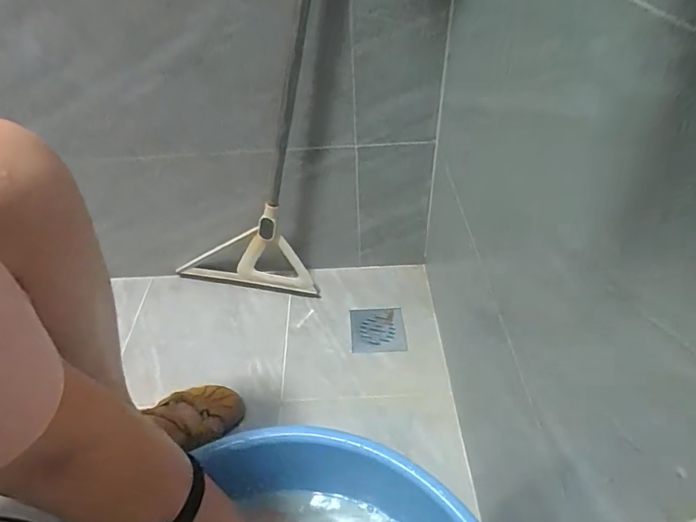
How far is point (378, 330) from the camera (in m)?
0.807
